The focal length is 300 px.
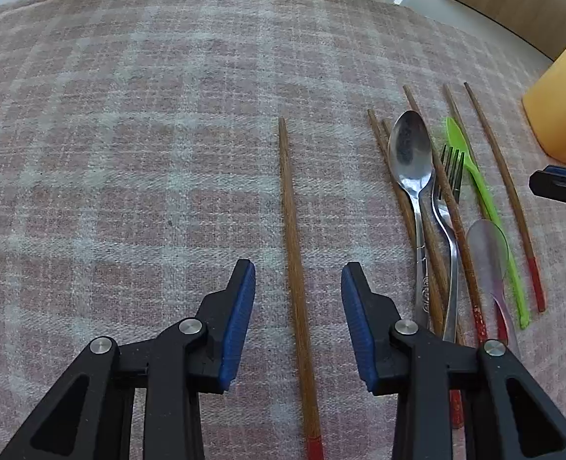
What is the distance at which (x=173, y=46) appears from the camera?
0.173m

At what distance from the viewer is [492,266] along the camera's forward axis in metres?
0.175

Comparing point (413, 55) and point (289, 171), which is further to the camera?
point (413, 55)

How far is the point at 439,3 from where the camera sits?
0.295 m

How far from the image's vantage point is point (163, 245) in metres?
0.141

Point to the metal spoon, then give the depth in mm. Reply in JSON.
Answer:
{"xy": [410, 158], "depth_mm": 168}

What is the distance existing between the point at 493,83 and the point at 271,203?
30.1 cm

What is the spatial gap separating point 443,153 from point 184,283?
178 mm

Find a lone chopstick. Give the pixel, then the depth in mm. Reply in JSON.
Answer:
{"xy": [295, 246], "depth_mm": 153}

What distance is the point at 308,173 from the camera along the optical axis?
0.168 metres

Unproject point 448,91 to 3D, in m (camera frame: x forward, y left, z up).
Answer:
(0.221, -0.149, 0.121)

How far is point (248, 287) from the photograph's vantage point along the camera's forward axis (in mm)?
108

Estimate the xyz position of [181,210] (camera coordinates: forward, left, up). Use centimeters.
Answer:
(14.7, 5.1, 0.9)

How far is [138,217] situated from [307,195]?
0.091 metres

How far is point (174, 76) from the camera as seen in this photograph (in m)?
0.167

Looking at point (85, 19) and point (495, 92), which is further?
point (495, 92)

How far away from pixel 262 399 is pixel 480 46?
435mm

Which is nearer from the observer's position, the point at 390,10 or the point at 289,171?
the point at 289,171

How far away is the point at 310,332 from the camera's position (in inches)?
5.68
